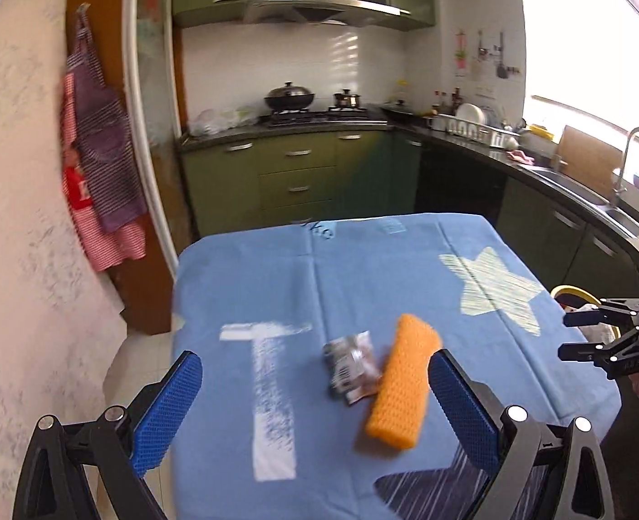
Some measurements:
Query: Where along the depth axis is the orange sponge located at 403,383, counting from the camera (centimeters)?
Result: ~23.0 cm
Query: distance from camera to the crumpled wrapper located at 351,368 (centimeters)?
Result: ~25.9 cm
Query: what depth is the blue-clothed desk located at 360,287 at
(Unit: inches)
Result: ~16.1 in
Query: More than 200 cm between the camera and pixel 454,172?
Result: No
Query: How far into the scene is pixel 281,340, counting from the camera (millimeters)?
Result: ~330 mm
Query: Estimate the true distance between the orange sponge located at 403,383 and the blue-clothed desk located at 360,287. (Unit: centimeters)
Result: ~19.4 cm
